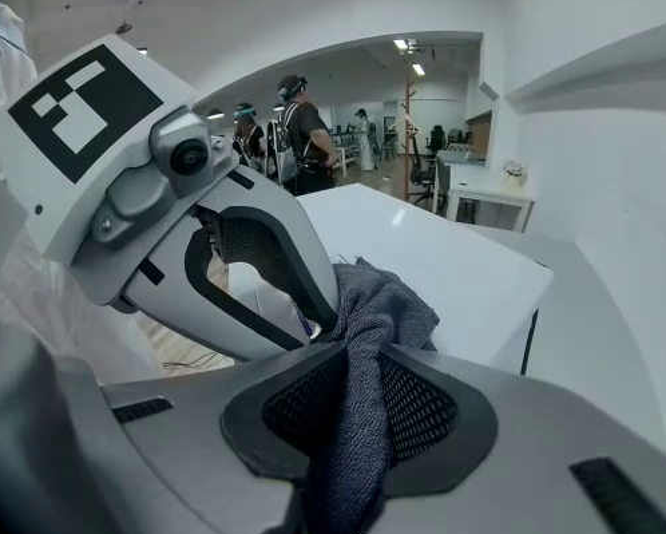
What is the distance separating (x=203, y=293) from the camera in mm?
91

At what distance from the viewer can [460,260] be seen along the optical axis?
0.20 m

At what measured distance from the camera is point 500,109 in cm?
109.9

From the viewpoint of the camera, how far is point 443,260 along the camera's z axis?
0.20m

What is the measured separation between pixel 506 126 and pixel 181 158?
225.6cm

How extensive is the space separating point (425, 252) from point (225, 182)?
0.674 feet

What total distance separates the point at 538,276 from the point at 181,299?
11.32 inches

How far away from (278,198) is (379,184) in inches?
158.39

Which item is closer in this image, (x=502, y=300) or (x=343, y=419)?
(x=343, y=419)

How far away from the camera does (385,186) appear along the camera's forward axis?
139.42 inches

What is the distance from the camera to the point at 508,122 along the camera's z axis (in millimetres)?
1110

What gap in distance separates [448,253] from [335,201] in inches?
9.90

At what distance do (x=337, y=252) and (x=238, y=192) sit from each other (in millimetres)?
151

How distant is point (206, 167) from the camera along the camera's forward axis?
0.286ft

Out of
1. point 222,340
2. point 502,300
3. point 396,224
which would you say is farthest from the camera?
point 396,224

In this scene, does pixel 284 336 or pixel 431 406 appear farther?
pixel 284 336

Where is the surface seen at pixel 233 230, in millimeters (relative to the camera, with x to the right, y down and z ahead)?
(-60, -20, 115)

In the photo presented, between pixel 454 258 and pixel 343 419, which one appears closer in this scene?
pixel 343 419

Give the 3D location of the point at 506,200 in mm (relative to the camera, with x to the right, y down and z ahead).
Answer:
(1126, -421, 989)

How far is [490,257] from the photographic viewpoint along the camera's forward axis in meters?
0.19

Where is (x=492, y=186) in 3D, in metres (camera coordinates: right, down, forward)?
(1.115, -0.551, 1.085)

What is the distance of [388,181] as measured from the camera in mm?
3795

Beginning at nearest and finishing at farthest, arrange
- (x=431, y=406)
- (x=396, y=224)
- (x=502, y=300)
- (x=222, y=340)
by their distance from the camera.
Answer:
(x=431, y=406) < (x=222, y=340) < (x=502, y=300) < (x=396, y=224)
